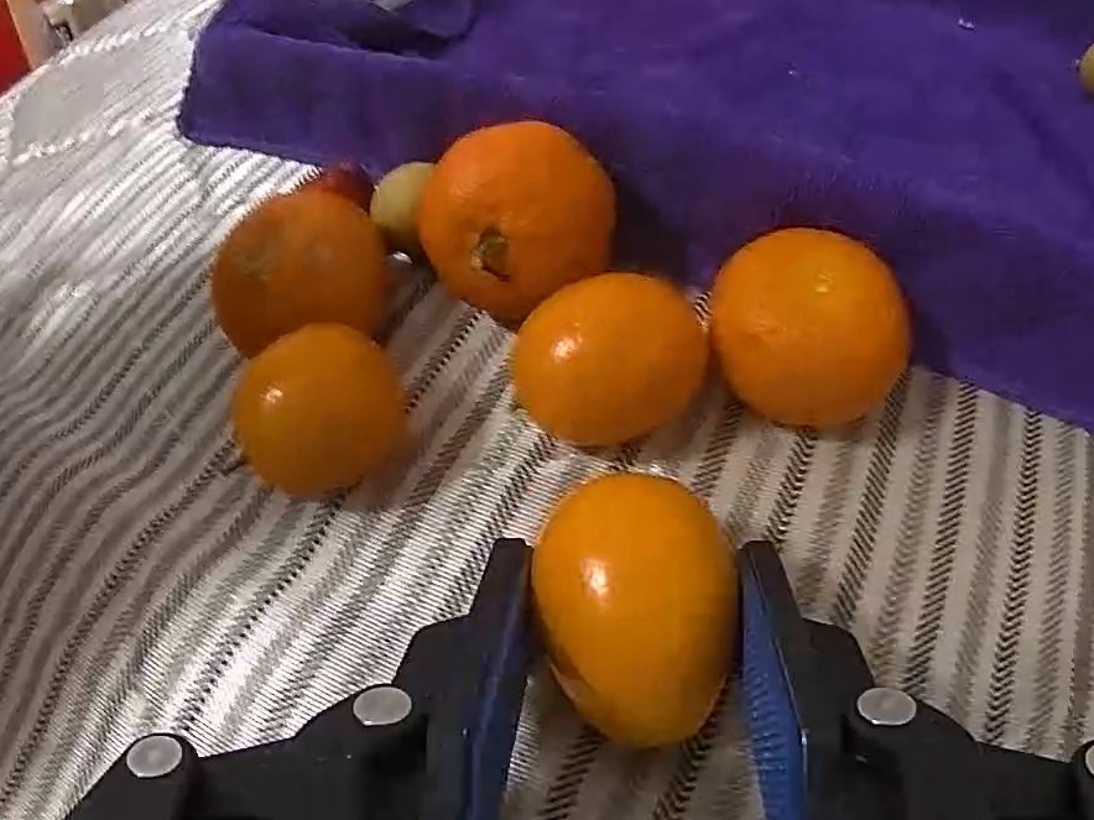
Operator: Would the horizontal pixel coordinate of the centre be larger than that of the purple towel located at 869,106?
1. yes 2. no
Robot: 2
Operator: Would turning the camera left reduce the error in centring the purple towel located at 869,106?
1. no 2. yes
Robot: 1
